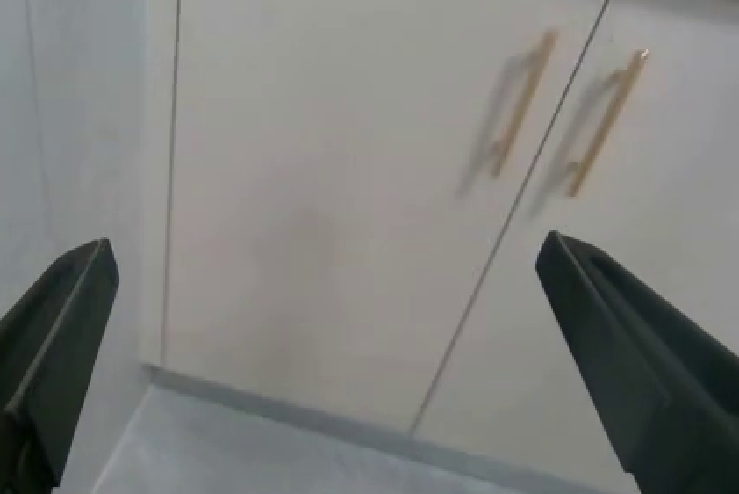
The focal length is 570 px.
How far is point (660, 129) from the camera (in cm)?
56.2
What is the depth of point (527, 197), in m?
0.630
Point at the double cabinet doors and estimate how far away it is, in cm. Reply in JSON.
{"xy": [430, 222], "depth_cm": 67.1}
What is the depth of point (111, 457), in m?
0.877
